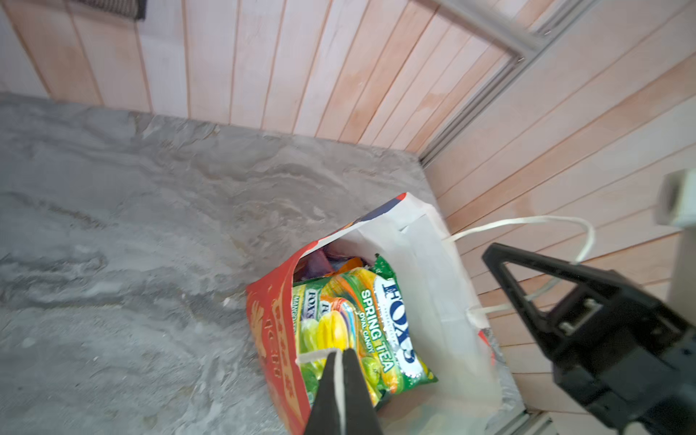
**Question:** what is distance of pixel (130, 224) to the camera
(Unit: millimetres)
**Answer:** 388 millimetres

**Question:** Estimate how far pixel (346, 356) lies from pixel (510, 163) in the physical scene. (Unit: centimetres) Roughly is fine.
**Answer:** 74 centimetres

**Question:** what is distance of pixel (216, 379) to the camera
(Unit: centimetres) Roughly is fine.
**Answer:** 35 centimetres

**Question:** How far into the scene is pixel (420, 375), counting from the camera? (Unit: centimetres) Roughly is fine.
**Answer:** 24 centimetres

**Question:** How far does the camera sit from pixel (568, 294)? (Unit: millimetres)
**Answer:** 174 millimetres

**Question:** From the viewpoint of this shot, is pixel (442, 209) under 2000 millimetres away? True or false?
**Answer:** True

